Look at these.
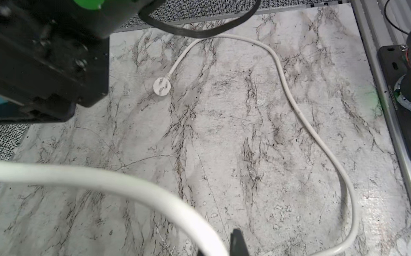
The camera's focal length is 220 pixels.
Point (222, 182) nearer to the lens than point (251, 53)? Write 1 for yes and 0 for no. 1
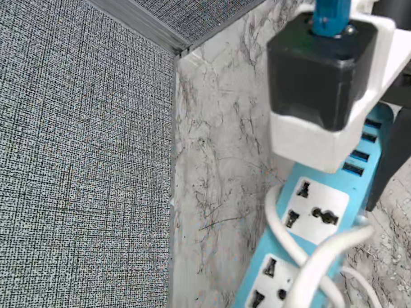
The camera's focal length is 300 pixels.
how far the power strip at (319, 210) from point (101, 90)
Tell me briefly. Close to 0.570 metres.
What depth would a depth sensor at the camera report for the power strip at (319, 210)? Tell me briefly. Maybe 0.164 metres.
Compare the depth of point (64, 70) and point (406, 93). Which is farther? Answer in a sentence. Point (64, 70) is the more distant one.
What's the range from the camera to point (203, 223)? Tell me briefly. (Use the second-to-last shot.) 0.074 metres, roughly.
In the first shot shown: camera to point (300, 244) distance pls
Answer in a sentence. I'd say 0.282 metres.
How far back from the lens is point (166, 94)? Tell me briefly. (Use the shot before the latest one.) Around 0.443 metres.
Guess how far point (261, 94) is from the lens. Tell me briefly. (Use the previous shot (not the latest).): Around 0.391 metres.
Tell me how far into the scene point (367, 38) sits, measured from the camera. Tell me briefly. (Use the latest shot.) 0.098 metres or so.
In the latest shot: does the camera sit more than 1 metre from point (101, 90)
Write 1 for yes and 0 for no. 0
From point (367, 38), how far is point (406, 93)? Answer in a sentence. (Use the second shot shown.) I get 0.069 metres.
